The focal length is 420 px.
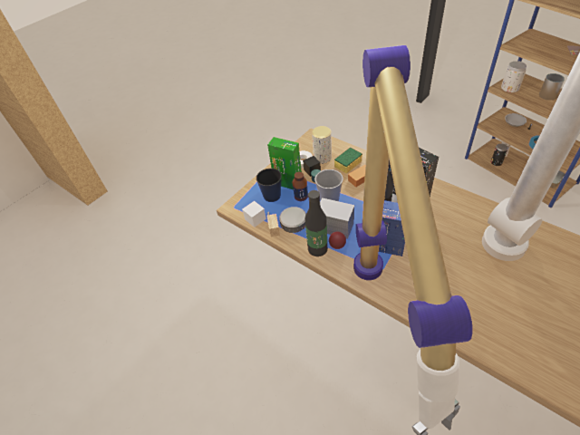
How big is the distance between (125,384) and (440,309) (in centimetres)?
163.5

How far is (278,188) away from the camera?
1350mm

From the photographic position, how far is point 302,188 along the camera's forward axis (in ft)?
4.385

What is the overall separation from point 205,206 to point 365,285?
1.500 m

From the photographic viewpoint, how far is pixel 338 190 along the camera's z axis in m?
1.301

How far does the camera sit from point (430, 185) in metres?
1.235

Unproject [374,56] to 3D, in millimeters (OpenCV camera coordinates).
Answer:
(140, -265, 685)

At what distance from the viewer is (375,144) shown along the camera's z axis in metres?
0.816

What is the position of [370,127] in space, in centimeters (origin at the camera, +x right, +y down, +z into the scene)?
(15.4, -17.4, 79.8)

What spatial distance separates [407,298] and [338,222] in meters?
0.287

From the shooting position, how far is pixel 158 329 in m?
1.946

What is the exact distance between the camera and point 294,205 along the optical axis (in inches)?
54.05

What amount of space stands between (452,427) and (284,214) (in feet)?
3.430

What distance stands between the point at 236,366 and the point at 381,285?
3.032ft

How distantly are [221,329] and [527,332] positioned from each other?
1.292 metres

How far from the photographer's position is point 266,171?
1.377 metres

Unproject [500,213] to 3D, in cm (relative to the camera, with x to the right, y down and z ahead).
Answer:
(56.2, -1.1, 109.7)

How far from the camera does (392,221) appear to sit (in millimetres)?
1102
